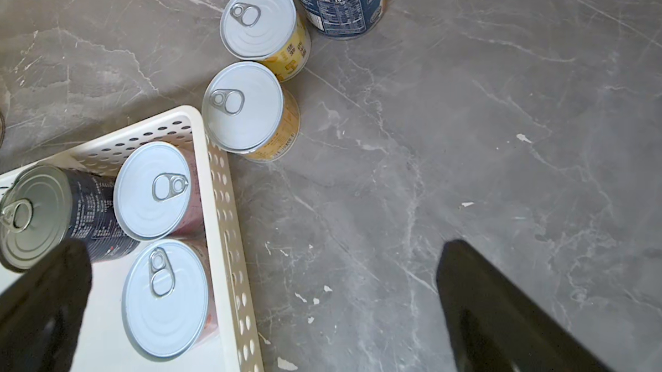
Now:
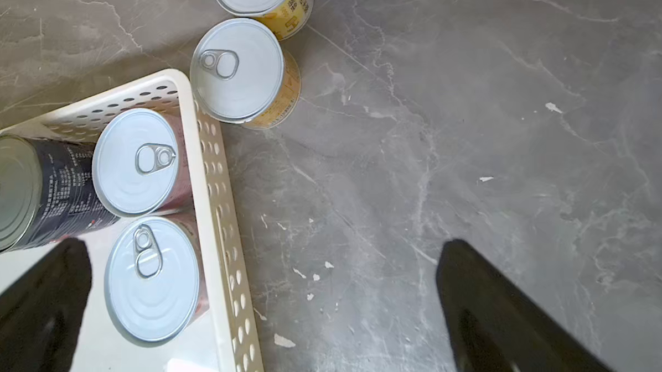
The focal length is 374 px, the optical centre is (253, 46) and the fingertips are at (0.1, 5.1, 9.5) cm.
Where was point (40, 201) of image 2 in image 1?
[69, 223]
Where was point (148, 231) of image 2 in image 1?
[162, 253]
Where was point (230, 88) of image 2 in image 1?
[237, 122]
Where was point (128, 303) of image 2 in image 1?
[142, 320]
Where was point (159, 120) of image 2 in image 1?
[174, 152]
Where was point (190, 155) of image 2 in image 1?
[201, 184]
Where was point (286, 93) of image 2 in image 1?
[287, 128]
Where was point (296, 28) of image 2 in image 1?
[295, 71]
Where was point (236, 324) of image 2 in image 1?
[241, 342]
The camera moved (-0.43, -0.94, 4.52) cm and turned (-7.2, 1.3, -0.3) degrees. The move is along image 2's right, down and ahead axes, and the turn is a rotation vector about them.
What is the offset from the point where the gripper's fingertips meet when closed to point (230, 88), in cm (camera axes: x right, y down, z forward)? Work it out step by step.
Same point in image 1: (237, 122)
Lens distortion: small, but non-square pixels can throw off triangulation
Depth by eye ≈ 28.1 cm
Right of the camera ≈ -1.8 cm
Down from the camera ≈ 2.9 cm
Offset = (right, down, depth) − fingertips = (-1.8, 2.9, 28.1) − (0.1, 5.1, 9.5) = (-1.9, -2.2, 18.6) cm
Would closing now pinch that exact spot? no
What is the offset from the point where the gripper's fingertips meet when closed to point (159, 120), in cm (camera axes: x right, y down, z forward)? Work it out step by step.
Same point in image 1: (174, 152)
Lens distortion: small, but non-square pixels can throw off triangulation
Depth by eye ≈ 28.6 cm
Right of the camera ≈ -7.3 cm
Down from the camera ≈ 5.3 cm
Offset = (right, down, depth) − fingertips = (-7.3, 5.3, 28.6) − (0.1, 5.1, 9.5) = (-7.4, 0.2, 19.1) cm
Would closing now pinch that exact spot? no
